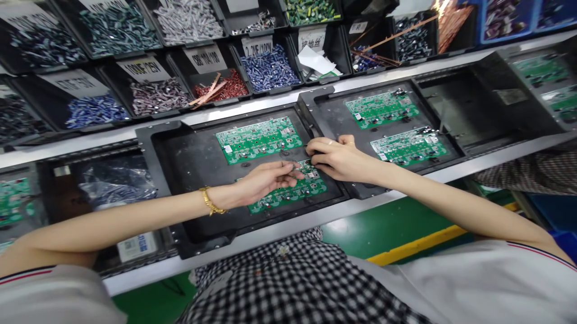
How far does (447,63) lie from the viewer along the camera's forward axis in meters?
0.370

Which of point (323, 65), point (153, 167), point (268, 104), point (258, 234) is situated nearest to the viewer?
point (153, 167)

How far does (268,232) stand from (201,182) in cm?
18.3

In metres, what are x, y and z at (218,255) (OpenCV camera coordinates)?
(-0.120, 0.218, 0.250)

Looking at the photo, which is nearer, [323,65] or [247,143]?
[247,143]

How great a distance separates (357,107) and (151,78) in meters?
0.451

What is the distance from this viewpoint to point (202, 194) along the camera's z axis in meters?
0.187

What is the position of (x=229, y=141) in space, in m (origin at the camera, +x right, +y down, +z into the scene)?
(-0.118, -0.060, 0.293)

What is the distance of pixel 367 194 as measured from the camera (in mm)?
247

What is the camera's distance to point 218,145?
29.2 cm

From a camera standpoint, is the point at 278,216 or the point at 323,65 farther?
the point at 323,65

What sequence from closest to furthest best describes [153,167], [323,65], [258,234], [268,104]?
[153,167], [258,234], [268,104], [323,65]

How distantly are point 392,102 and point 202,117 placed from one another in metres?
0.432

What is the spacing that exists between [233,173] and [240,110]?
177 mm

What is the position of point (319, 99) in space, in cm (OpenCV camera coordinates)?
(7.6, -19.5, 32.5)

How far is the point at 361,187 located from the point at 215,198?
0.236 metres

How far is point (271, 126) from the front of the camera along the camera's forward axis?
11.99 inches

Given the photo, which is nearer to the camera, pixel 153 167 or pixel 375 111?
pixel 153 167

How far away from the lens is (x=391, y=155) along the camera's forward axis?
0.313 metres

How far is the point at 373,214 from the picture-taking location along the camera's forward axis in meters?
0.975

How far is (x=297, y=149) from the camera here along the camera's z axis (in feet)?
0.979

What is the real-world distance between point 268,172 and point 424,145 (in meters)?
0.368

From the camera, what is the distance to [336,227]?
101.2 centimetres
